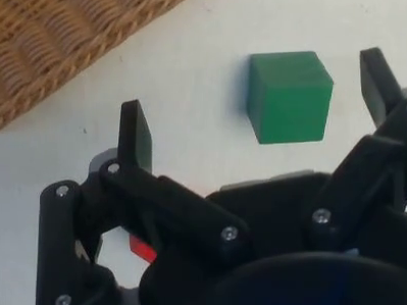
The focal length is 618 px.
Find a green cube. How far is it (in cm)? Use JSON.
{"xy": [289, 97], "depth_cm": 43.1}
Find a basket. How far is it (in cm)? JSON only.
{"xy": [51, 34], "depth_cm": 40.0}
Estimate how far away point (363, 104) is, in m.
0.502
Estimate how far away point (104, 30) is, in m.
0.370
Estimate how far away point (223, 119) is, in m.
0.498
